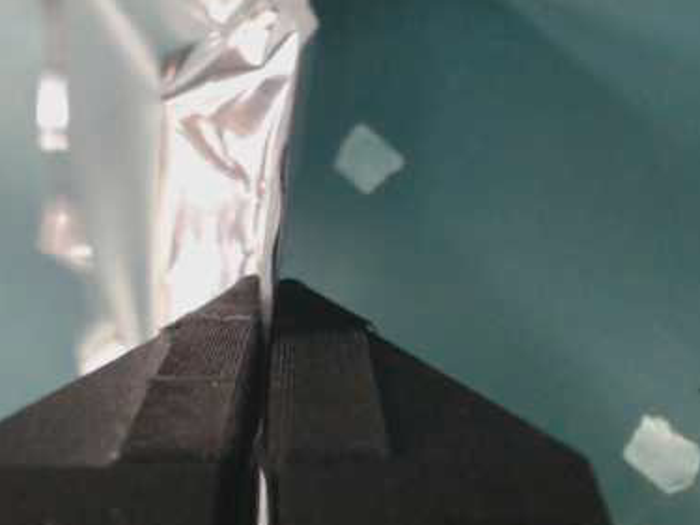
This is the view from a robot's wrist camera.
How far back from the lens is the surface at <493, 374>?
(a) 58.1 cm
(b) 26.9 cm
b

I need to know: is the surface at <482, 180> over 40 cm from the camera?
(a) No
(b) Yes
a

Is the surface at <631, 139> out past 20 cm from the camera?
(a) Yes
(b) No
a

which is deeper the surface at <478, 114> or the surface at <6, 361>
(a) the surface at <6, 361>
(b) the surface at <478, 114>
a

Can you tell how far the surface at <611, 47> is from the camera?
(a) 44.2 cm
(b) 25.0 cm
b

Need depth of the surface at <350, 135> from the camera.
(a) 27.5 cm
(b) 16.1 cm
a

